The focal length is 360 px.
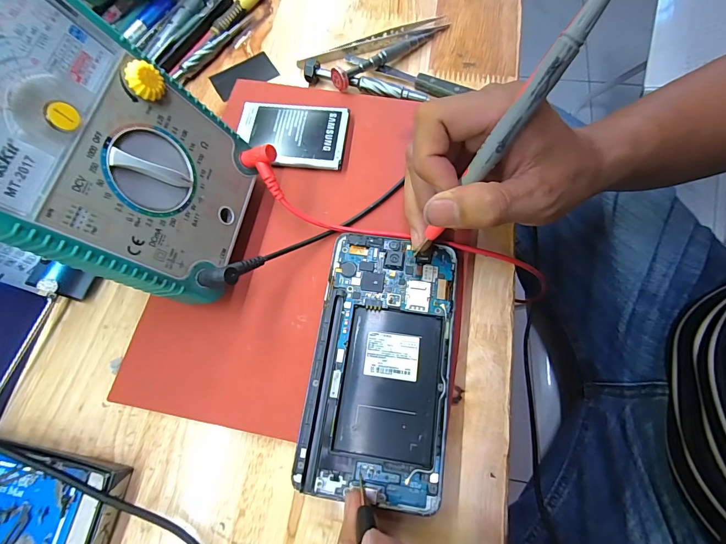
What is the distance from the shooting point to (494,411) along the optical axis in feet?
0.687

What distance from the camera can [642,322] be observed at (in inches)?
15.12

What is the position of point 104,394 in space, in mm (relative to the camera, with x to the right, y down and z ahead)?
(-156, 74, 220)

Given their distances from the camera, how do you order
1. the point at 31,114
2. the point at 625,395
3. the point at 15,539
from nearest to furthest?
the point at 31,114, the point at 15,539, the point at 625,395

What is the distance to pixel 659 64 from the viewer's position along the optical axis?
0.957m

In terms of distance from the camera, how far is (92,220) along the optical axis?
0.158 m

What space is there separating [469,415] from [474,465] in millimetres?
26

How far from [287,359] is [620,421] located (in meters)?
0.352

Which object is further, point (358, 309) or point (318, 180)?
point (318, 180)

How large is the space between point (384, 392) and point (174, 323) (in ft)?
0.439

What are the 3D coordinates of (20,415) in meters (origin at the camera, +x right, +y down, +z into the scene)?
(-0.205, 0.086, 0.218)

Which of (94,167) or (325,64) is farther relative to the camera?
(325,64)

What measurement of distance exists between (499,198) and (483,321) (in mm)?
86

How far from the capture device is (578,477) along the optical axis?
361 millimetres

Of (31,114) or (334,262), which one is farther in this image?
(334,262)

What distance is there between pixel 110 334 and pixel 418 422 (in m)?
0.200

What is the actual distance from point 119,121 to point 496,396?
0.792 feet

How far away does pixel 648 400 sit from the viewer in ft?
1.121

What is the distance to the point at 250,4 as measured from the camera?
0.320m

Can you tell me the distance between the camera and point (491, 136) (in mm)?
171

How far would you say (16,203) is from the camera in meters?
0.142

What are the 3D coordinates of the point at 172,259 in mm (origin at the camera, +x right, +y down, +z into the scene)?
(-98, -6, 188)

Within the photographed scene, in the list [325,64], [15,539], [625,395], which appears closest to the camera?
[15,539]
